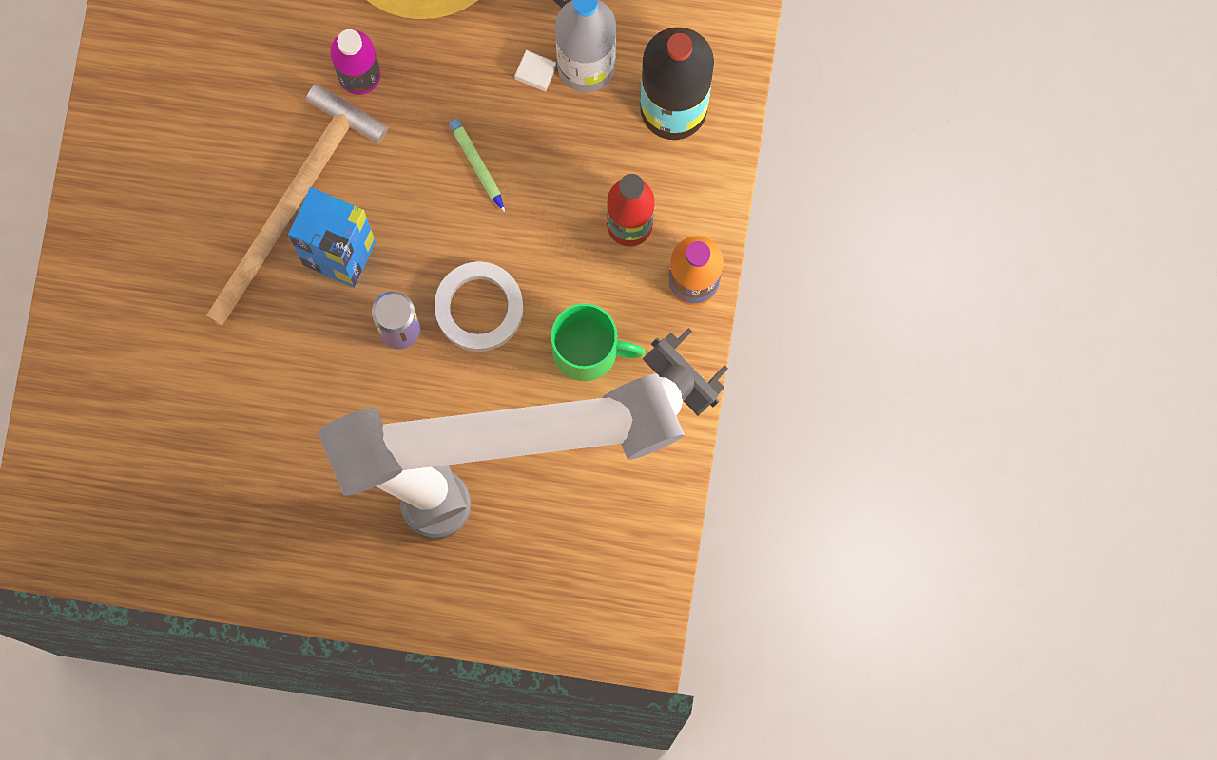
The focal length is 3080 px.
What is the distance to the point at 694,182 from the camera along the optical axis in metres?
4.006

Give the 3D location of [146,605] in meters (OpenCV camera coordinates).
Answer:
(-0.587, 0.287, 3.920)

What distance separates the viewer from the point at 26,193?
4.702 m

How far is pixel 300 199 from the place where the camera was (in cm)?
398.2

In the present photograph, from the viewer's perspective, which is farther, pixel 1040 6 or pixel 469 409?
pixel 1040 6

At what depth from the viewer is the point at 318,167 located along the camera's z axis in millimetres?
3986

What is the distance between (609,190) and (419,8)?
38.8 centimetres

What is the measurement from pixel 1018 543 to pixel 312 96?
1.330 m

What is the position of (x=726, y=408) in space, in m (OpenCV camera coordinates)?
(0.179, 0.042, 4.654)

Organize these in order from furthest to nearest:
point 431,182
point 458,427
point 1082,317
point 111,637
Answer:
point 1082,317 > point 431,182 > point 111,637 > point 458,427

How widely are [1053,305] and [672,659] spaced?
1.079 meters

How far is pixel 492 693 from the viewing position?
11.933ft

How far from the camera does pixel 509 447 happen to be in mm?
3297

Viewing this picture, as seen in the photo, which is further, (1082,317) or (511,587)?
(1082,317)

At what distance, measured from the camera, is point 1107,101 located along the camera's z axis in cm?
472.9

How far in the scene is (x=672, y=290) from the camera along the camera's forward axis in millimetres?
3960

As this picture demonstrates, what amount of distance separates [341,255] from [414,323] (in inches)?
5.80
